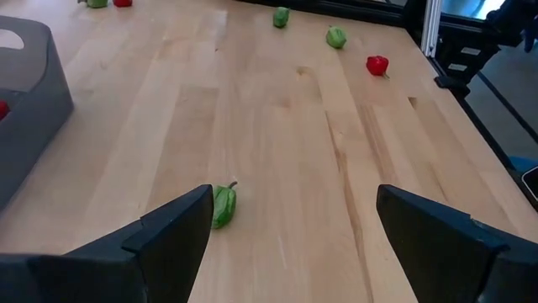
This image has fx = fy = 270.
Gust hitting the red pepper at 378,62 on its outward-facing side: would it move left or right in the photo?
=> left
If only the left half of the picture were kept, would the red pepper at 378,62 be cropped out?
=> yes
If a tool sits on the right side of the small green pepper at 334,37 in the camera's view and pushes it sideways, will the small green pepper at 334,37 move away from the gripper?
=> no
